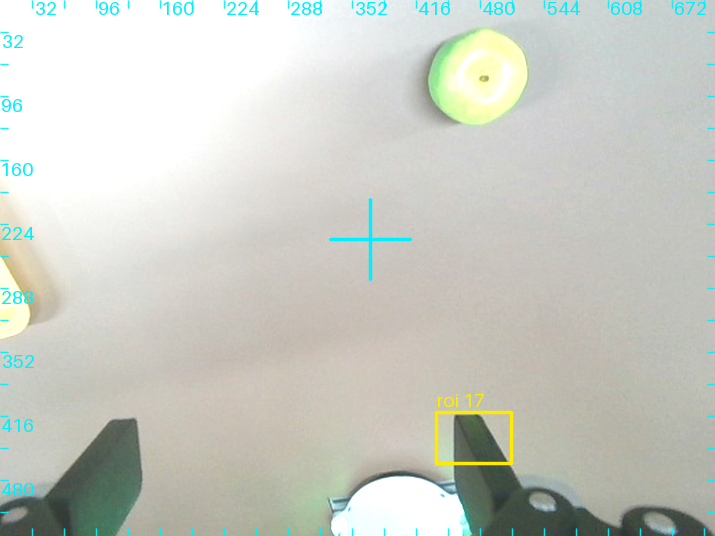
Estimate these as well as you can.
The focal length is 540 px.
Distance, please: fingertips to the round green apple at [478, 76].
35.8 cm
